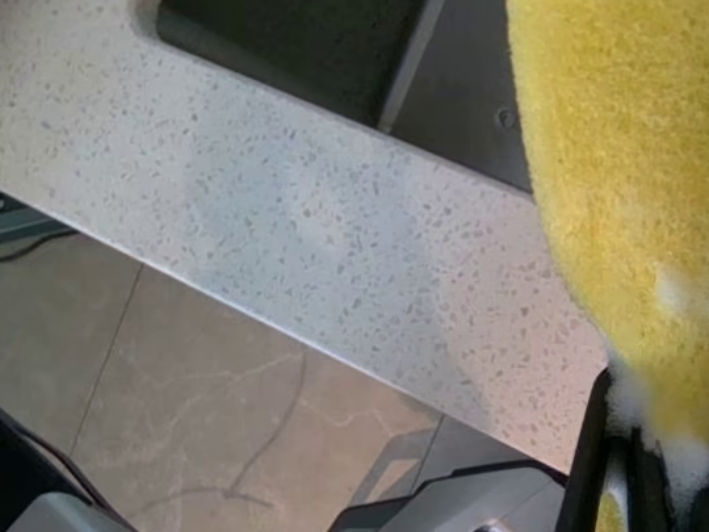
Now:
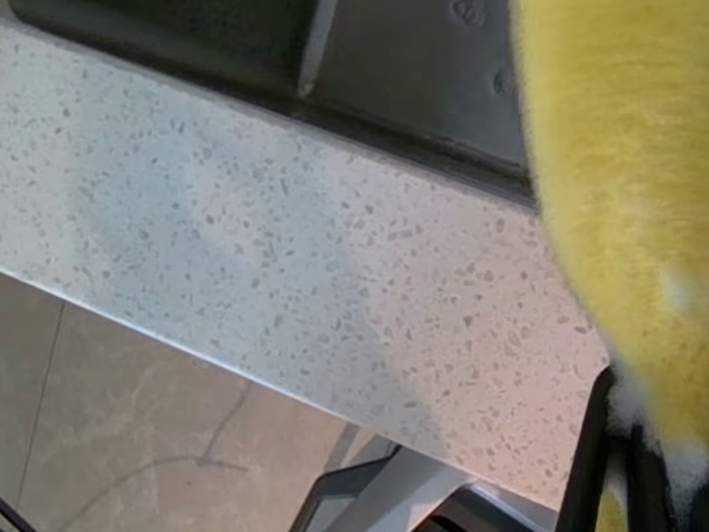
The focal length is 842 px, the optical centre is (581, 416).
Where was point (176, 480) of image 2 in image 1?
[201, 509]
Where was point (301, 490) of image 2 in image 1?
[321, 528]
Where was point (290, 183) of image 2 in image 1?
[381, 186]
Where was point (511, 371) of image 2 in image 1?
[558, 357]
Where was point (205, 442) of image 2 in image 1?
[234, 474]
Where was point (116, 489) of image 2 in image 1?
[142, 514]
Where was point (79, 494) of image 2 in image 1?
hidden
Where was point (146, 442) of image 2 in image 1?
[177, 470]
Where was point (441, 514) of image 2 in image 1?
out of view
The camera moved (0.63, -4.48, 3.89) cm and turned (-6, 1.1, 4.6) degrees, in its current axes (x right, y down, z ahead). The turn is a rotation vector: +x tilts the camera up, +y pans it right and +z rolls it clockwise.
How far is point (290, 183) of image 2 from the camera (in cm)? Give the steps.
In image 1: (381, 186)
Lens distortion: small
Corrected for the turn = (381, 186) rotated by (6, -1.1, -4.6) degrees = (334, 105)
Shift in y = 105 − 183 = -78 px
Pixels from centre = 105 − 416 = -311 px
Depth = (focal length × move down − pixels from centre × move ahead) / shift = (842 × (-4.48) − (-311) × 3.89) / (-78) = (-3772.16 − (-1209.79)) / (-78) = -2562.37 / (-78) = 32.9 cm
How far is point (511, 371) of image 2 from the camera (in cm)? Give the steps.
In image 1: (558, 357)
Lens distortion: small
Corrected for the turn = (558, 357) rotated by (6, -1.1, -4.6) degrees = (533, 270)
Shift in y = 270 − 371 = -101 px
Pixels from centre = 270 − 416 = -146 px
Depth = (focal length × move down − pixels from centre × move ahead) / shift = (842 × (-4.48) − (-146) × 3.89) / (-101) = (-3772.16 − (-567.94)) / (-101) = -3204.22 / (-101) = 31.7 cm
